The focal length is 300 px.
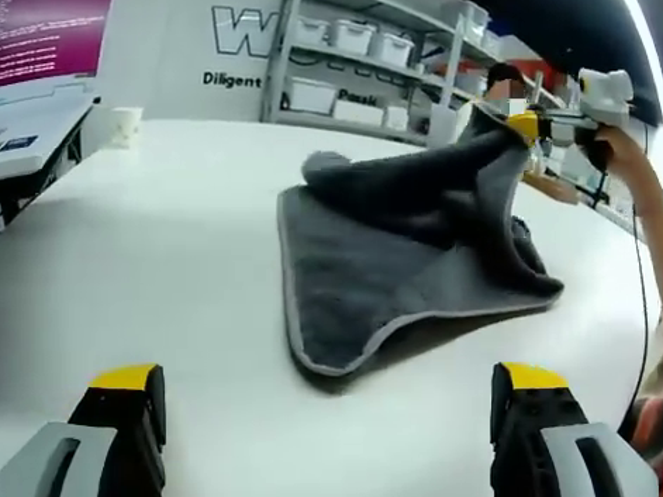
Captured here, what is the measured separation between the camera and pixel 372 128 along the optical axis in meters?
2.476

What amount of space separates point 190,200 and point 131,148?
1.090 feet

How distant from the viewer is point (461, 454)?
0.406 ft

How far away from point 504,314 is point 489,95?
5.405 ft

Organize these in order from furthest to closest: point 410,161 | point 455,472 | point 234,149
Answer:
point 234,149, point 410,161, point 455,472

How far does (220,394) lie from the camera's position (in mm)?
137

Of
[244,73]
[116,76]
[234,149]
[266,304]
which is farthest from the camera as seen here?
[244,73]

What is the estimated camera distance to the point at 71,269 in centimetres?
17.8

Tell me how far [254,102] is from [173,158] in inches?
89.86

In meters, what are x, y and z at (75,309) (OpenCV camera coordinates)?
(-0.179, 0.045, 0.149)

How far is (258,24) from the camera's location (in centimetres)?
204.0

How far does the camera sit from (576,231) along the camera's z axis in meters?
0.655

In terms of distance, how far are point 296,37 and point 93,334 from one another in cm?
240.3

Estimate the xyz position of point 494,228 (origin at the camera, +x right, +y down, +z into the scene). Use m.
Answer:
(0.166, -0.019, 0.271)

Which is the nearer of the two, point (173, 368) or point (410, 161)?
point (173, 368)

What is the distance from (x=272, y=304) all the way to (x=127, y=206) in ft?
0.761

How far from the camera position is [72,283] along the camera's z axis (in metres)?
0.167

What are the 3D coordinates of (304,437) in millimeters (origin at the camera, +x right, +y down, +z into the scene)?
(-13, 94, 127)

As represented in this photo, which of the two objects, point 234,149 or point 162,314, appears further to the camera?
point 234,149

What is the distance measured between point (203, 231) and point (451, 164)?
27.0 centimetres

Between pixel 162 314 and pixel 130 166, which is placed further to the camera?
pixel 130 166

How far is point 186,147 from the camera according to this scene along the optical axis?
0.559m

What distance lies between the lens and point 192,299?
0.194 meters
